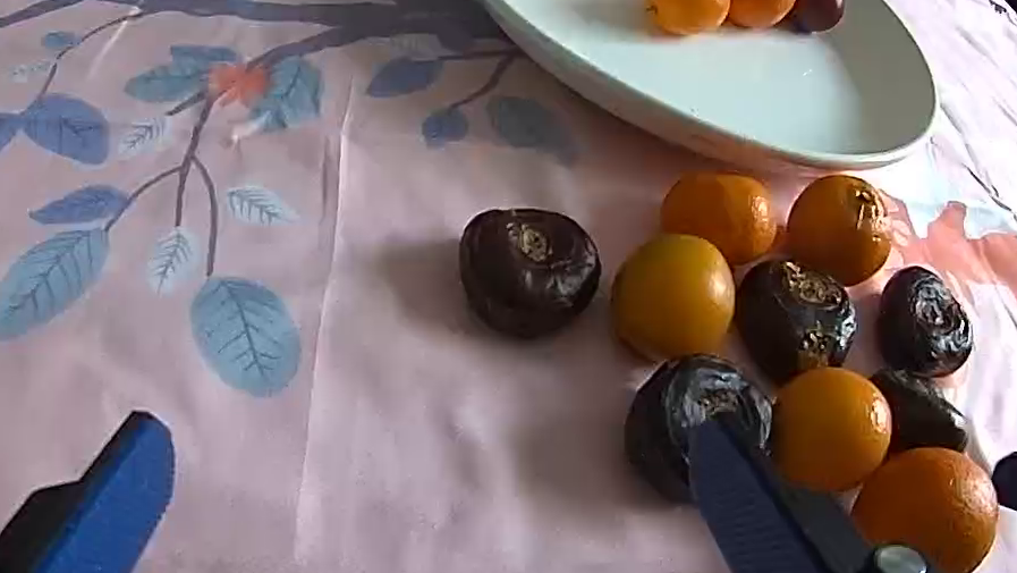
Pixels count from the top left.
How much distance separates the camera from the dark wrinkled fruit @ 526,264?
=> 19.1cm
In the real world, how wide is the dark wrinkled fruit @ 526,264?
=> 4.0cm
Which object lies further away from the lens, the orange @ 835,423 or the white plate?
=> the white plate
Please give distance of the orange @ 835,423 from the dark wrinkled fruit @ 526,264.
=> 9.8cm
